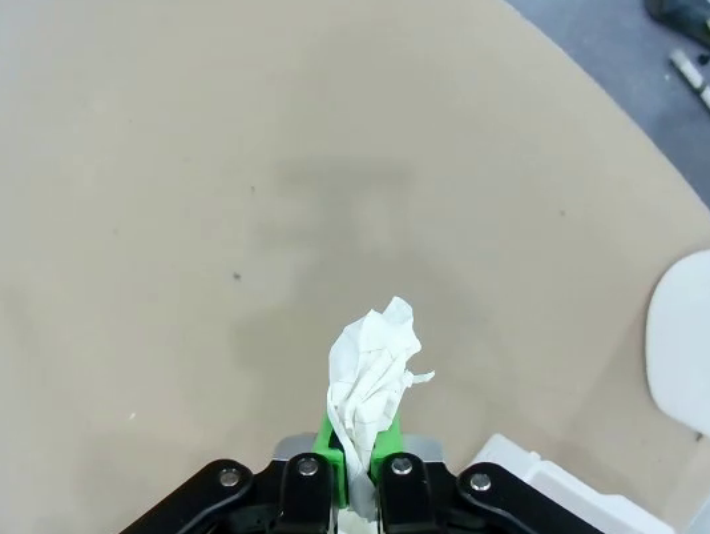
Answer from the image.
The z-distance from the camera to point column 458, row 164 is 290 millimetres.
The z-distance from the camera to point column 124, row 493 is 283 millimetres.
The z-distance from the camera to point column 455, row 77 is 287 millimetres.
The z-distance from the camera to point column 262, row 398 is 288 millimetres.
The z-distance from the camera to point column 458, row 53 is 287 millimetres.
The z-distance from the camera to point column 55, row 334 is 273 millimetres.
